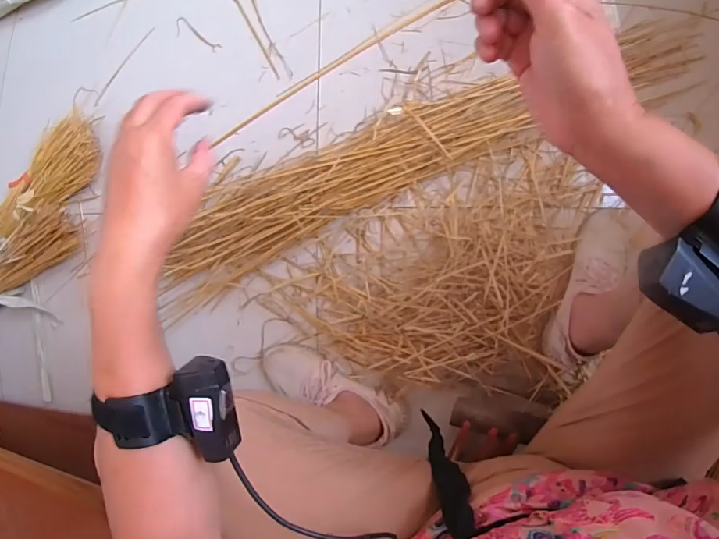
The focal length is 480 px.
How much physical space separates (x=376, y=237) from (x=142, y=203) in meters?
0.479

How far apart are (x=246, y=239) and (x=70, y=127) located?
1.392 feet

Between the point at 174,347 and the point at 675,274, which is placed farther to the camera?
the point at 174,347

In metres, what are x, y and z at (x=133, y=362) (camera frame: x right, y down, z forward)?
(-0.144, 0.061, 0.280)

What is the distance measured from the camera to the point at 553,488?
0.364 m

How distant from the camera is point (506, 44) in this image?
0.267 m

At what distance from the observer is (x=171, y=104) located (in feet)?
1.012

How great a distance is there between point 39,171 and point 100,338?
27.58 inches

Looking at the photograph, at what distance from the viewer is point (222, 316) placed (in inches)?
30.23

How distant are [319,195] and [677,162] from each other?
1.773 feet

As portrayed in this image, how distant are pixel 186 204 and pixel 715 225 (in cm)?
32.5

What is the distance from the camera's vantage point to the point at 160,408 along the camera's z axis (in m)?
0.290

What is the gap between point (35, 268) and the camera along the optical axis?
30.73 inches

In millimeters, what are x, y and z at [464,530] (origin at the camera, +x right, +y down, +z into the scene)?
(88, 220, 355)

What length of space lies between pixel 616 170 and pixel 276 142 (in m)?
0.598

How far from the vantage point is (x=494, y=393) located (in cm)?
66.4

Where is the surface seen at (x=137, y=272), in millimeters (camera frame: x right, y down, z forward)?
(-137, 3, 275)

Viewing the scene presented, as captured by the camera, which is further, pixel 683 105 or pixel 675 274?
pixel 683 105

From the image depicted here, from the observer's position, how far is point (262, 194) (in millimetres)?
720

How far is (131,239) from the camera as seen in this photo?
27.4 cm
